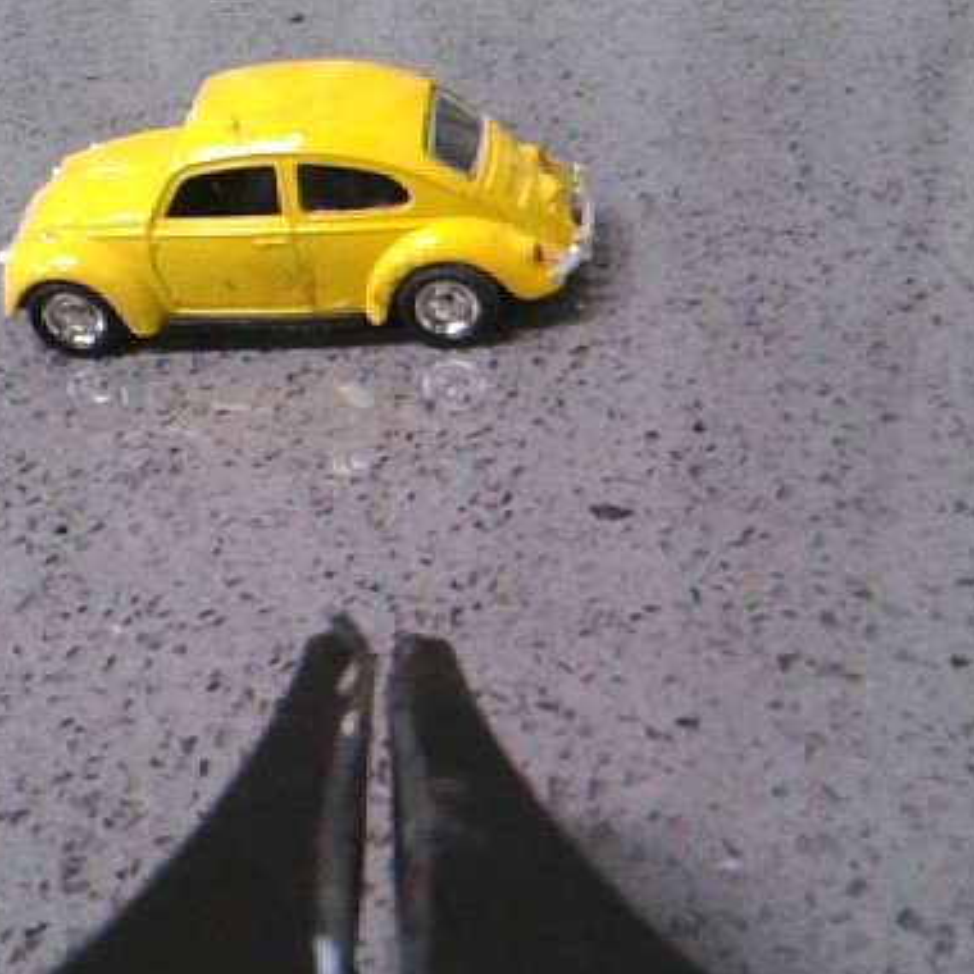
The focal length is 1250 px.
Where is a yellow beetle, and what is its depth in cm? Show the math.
Location: (319, 188)
Edge pixels: (28, 213), (586, 197)
Size in pixels = sqrt((586 - 28)^2 + (213 - 197)^2) = 558 px
Physical size: about 10.4 cm
Distance from the camera = focal length * physical size / size in pixels = 1250 * 10.4 / 558 = 23.3 cm
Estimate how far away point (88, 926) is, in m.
0.14
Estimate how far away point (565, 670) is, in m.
0.16
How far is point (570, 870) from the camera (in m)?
0.08
